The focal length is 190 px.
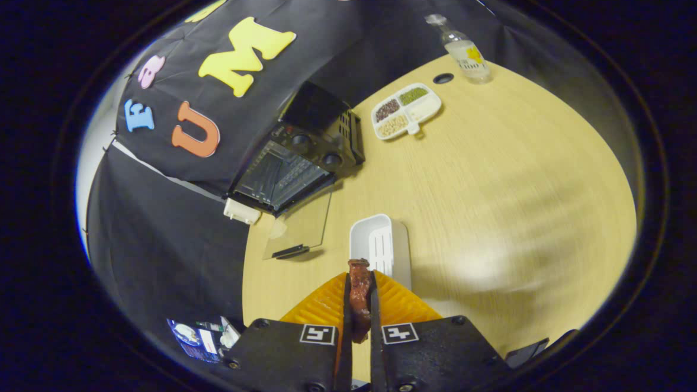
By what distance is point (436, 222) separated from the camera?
0.715 feet

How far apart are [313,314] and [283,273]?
43.4cm

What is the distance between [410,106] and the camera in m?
0.35

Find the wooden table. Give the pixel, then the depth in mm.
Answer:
(510, 177), 161 mm

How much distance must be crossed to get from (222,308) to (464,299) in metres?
1.16

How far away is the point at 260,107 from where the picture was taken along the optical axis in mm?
604

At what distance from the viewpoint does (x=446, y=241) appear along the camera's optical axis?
195mm

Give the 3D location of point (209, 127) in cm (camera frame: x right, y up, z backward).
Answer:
(-63.4, 35.1, -62.6)

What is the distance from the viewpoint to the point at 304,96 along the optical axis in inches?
14.12

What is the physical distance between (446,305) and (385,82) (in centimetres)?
71.5

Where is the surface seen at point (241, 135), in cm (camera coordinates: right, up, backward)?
(-47.3, 29.9, -69.8)

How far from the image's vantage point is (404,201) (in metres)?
0.27

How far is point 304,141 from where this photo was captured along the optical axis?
0.30 metres

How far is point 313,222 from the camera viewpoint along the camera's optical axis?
1.408 ft

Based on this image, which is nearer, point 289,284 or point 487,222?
point 487,222

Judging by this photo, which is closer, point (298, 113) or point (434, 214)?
point (434, 214)

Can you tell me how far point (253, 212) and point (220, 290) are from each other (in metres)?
0.58

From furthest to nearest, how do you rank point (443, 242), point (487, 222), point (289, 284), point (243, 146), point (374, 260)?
1. point (243, 146)
2. point (289, 284)
3. point (374, 260)
4. point (443, 242)
5. point (487, 222)
